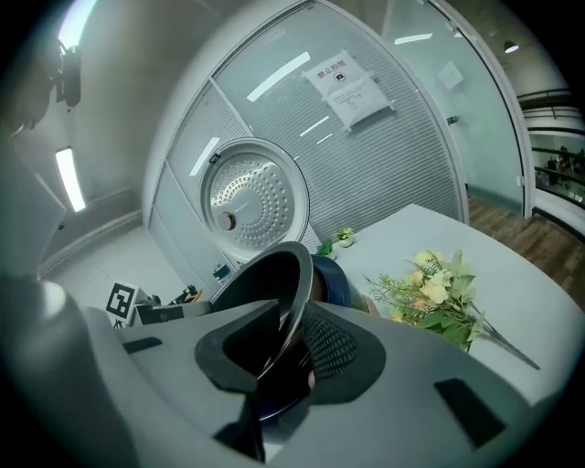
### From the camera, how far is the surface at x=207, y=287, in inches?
85 inches

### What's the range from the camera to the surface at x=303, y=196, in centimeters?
23 centimeters

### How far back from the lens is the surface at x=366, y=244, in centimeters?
52 centimeters

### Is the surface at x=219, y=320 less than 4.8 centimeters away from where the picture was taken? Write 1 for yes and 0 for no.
0

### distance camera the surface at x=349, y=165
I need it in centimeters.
76 centimeters

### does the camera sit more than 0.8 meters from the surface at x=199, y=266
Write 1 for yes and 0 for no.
1

